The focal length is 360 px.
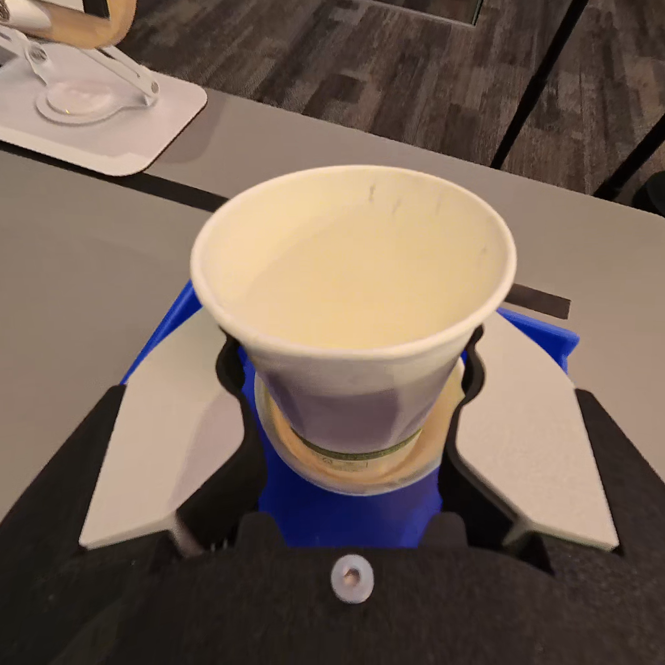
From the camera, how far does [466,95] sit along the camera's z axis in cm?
171.9

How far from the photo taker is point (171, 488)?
6.5 cm

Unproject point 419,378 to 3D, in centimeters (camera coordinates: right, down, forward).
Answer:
(2.3, 1.2, 9.3)

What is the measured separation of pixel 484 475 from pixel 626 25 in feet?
11.319

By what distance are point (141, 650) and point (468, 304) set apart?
0.102m

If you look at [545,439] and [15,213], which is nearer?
[545,439]

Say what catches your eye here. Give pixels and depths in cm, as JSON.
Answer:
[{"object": "bin", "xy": [343, 517], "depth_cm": 23.8}, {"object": "cup", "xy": [353, 262], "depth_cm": 14.2}]

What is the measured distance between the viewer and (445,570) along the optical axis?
0.049 m

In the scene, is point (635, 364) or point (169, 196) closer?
point (635, 364)

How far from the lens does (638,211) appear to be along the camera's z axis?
38.2 centimetres

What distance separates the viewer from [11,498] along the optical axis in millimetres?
243

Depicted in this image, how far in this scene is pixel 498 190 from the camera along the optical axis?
0.387 meters

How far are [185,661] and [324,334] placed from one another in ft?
0.369

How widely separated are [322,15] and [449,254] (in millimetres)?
2579

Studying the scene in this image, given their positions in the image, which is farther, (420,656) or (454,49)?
(454,49)

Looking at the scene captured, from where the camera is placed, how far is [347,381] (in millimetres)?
87

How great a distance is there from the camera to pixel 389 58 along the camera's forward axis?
1.839 meters

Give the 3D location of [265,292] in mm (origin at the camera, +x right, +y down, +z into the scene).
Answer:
(-24, -14, 133)
